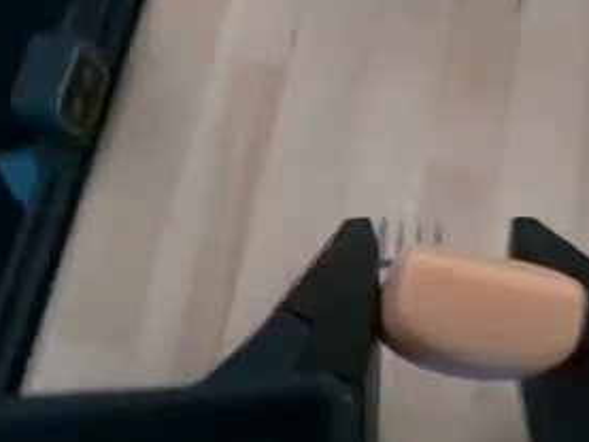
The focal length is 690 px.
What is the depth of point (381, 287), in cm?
7.7
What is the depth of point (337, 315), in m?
0.072
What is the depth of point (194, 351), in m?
0.369
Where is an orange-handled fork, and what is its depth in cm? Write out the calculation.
Position in the image: (479, 307)
Opposite edges: (382, 274), (568, 353)
Apparent size = √((568 − 382)² + (353 − 274)²) = 202 px
Actual size ≈ 2.1 cm
Depth = focal length × actual size / apparent size = 690 × 2.1 / 202 = 7.2 cm
